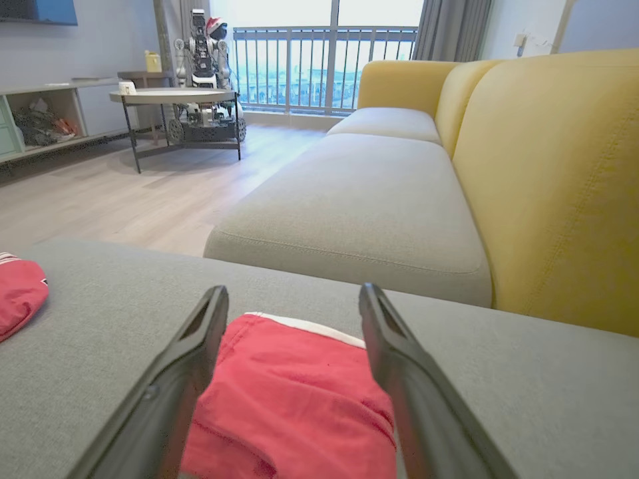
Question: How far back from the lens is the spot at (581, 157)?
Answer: About 46.8 cm from the camera.

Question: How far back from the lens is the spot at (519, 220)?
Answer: About 59.2 cm from the camera.

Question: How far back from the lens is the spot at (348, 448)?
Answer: About 19.3 cm from the camera.

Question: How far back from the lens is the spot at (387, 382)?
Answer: About 8.3 cm from the camera.

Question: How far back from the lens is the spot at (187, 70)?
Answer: About 275.2 cm from the camera.

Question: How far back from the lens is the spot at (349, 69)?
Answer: About 375.5 cm from the camera.

